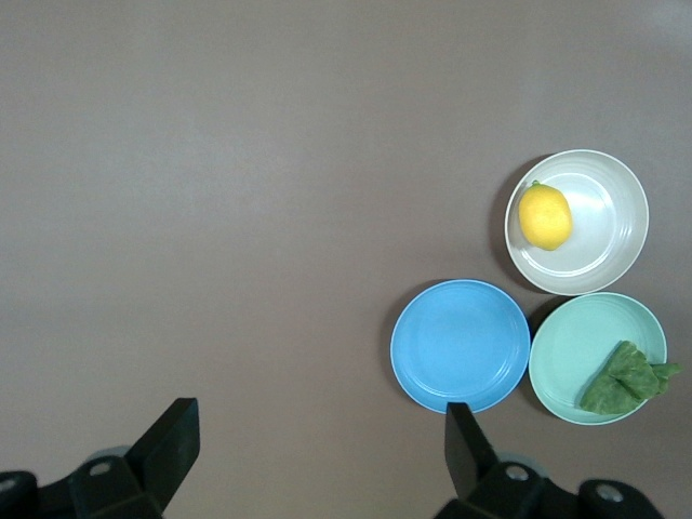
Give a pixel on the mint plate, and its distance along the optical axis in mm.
column 574, row 356, 610 mm
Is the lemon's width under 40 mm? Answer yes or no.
No
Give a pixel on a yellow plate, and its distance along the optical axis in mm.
Not found
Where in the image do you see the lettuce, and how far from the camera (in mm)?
column 626, row 377, 600 mm
